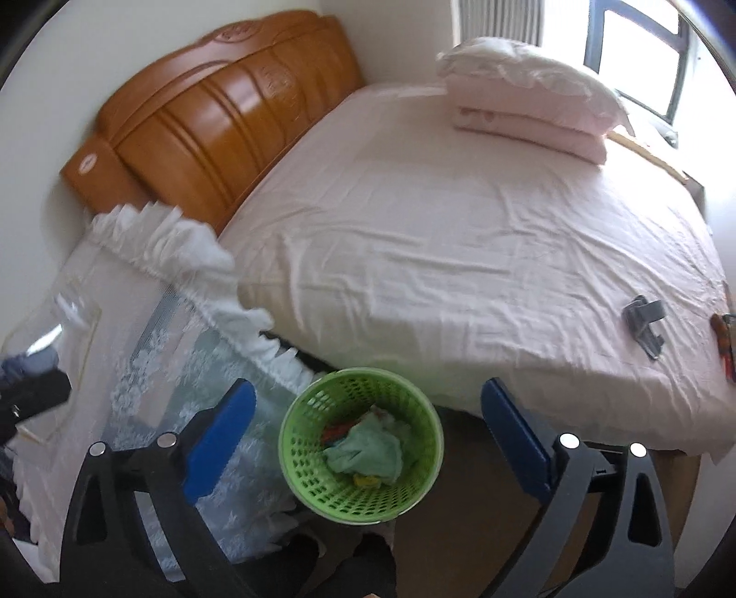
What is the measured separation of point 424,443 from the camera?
0.49m

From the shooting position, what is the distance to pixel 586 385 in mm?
411

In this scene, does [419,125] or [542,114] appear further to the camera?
[419,125]

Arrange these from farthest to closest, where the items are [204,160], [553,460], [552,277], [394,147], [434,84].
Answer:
1. [434,84]
2. [394,147]
3. [204,160]
4. [552,277]
5. [553,460]

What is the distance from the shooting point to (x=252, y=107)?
72.6 centimetres

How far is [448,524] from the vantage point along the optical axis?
27.61 inches

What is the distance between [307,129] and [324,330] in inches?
35.90

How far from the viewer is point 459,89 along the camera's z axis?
732 mm

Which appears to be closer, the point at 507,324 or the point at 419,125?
the point at 507,324

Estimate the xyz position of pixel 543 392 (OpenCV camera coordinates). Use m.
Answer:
(0.336, 0.170, 0.448)

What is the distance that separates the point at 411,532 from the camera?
27.88 inches

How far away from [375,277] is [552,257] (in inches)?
16.77

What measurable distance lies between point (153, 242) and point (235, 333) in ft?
0.56

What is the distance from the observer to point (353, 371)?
1.558 feet

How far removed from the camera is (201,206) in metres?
0.68

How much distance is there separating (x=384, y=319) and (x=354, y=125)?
0.87 metres

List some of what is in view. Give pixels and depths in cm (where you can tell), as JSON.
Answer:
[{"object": "pink sheet", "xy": [460, 257], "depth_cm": 59.6}, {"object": "teal cloth", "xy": [368, 452], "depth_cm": 53.8}, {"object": "green mesh bin", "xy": [294, 465]}, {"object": "grey clip", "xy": [644, 317]}]

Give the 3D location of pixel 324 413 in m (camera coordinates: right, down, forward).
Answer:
(-0.088, 0.227, 0.552)
